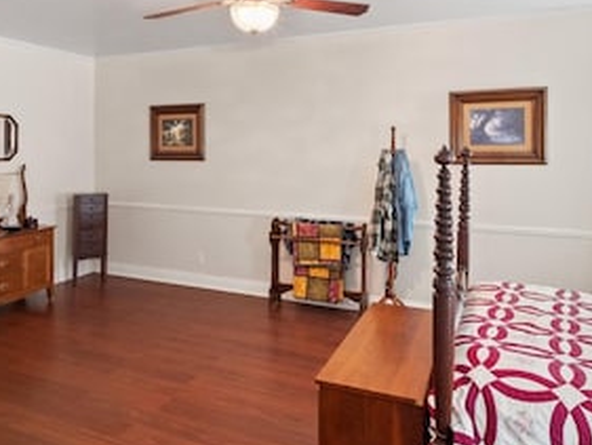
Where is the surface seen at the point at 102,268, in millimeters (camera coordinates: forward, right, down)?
(5788, -2232, 488)

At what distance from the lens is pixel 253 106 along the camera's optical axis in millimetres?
5113

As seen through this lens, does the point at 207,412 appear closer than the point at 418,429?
No

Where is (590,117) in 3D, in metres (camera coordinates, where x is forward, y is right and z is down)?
(4.13, 2.21, -0.85)

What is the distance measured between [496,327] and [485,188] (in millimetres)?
2220

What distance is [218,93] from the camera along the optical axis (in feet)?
17.1

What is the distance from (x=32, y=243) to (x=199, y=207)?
1668 mm

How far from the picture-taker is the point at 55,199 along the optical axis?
5.41 m

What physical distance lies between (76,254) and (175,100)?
1.98 m

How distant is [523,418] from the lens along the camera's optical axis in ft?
6.45

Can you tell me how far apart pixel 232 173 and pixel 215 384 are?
2.45 meters

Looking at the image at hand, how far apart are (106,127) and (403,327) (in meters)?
4.30

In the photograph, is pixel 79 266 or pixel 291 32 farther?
pixel 79 266

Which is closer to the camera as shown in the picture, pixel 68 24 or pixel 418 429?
pixel 418 429

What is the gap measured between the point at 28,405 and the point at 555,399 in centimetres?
267

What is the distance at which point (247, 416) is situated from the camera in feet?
10.0

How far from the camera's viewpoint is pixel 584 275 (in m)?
4.34

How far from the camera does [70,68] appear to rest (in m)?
5.34

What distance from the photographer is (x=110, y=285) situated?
5.50 meters

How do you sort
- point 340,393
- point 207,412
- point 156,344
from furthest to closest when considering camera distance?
point 156,344 > point 207,412 > point 340,393

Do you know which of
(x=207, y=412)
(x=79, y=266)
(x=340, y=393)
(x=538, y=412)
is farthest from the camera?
(x=79, y=266)

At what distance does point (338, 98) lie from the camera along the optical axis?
15.7ft

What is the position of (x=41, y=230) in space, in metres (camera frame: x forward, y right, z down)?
(4.73, -2.44, 0.06)
